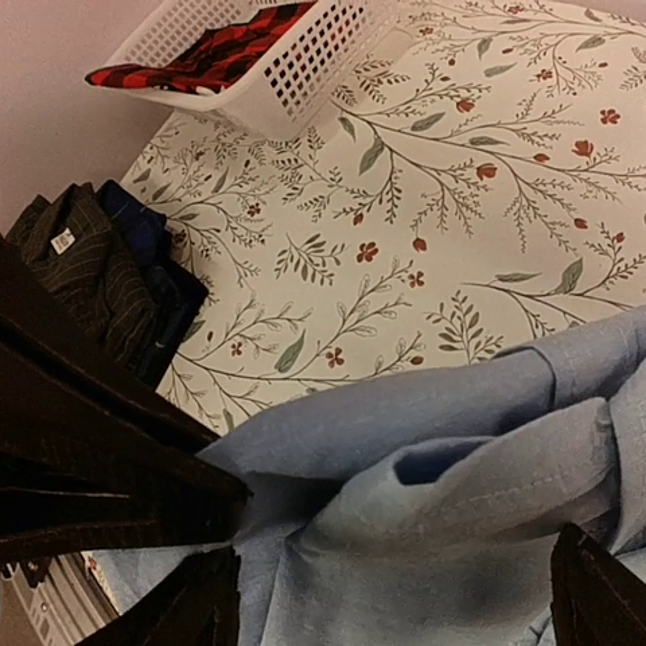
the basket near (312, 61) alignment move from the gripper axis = 6.4 cm left / 14.1 cm up
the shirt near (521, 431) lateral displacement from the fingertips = 2.3 cm right
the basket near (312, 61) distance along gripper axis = 34.2 cm
